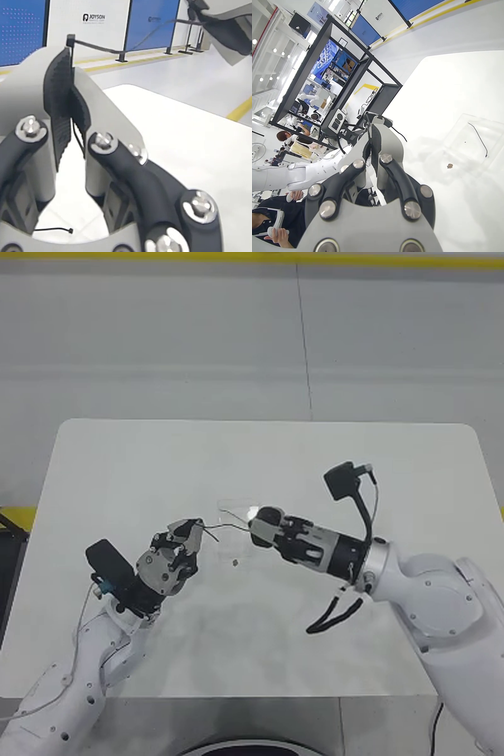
1. i need the depth for point (87, 28)
A: 6.7 ft
B: 9.6 ft
B: 9.6 ft
2. Measured from the camera, is point (133, 110) farther than point (140, 0)?
A: No
B: Yes
A: No
3. Is point (24, 135) or is point (101, 14) the farther one from the camera?
A: point (101, 14)
B: point (24, 135)
A: point (101, 14)
4. How much deeper does point (93, 0) sit in the image than point (200, 215)?
A: 4.2 ft
B: 19.1 ft
C: 8.9 ft
D: 41.1 ft
C: 8.9 ft
5. What's the as-the-crow-flies distance from point (200, 215) to point (140, 0)?
A: 33.4 ft
B: 20.2 ft
C: 7.4 ft
D: 12.2 ft
D: 12.2 ft
